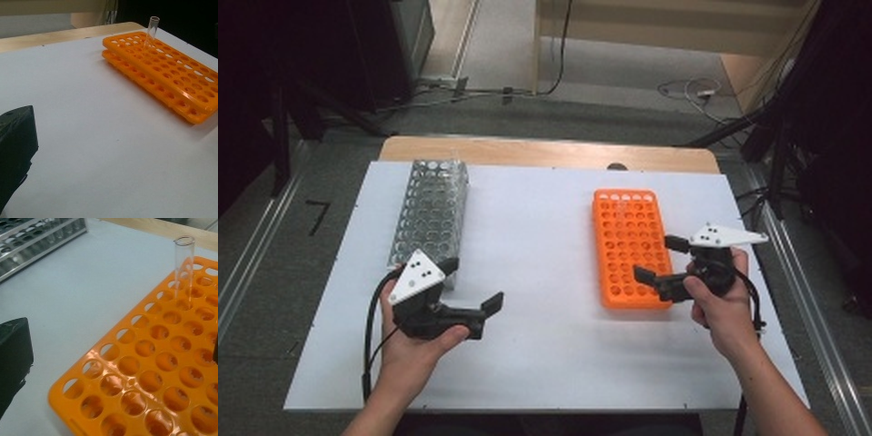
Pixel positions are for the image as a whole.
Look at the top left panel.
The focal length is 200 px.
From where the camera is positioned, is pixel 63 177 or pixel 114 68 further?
pixel 114 68

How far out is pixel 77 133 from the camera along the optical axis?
0.875ft

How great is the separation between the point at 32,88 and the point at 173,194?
0.835ft

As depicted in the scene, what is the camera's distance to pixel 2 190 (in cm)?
6.7

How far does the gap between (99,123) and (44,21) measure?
7.714 ft

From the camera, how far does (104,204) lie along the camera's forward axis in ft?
0.663

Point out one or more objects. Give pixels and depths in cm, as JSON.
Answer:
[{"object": "orange rack", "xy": [170, 75], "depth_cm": 32.7}, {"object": "tube", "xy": [152, 30], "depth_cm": 33.2}]

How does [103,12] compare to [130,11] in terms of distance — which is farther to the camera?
[103,12]

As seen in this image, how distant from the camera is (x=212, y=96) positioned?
0.306m

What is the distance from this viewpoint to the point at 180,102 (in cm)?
31.6

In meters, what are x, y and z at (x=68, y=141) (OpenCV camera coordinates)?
(-0.052, 0.041, 0.254)

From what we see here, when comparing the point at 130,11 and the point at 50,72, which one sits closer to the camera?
the point at 50,72

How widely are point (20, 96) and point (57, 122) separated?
77mm

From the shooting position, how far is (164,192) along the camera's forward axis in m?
0.222

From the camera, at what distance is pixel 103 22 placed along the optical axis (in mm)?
1886

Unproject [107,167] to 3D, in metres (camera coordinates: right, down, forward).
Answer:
(-0.002, 0.070, 0.235)

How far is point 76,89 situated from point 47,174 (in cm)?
16.0

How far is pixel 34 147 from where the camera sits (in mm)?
86
